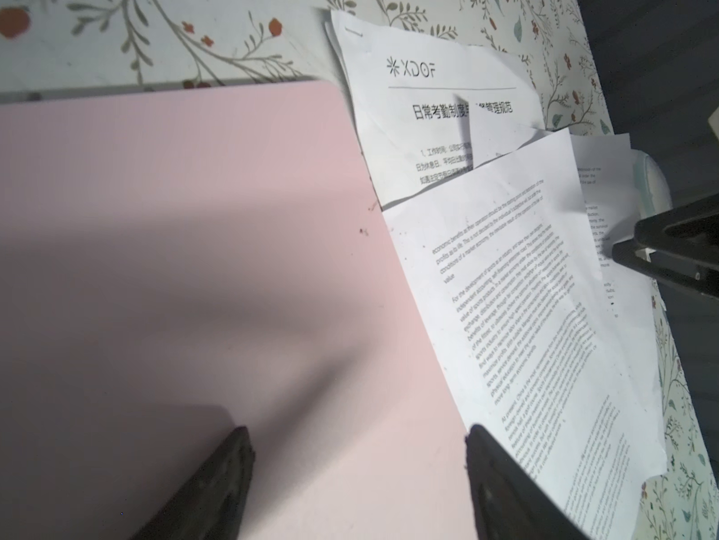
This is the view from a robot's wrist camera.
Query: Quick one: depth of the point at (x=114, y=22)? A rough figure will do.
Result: Roughly 10 centimetres.
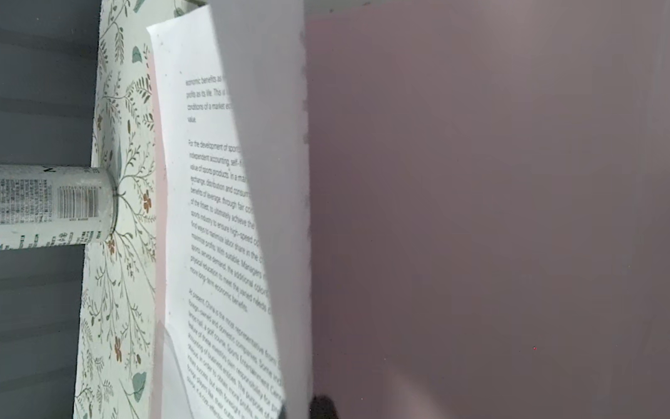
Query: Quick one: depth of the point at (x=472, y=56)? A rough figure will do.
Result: Roughly 10 centimetres.
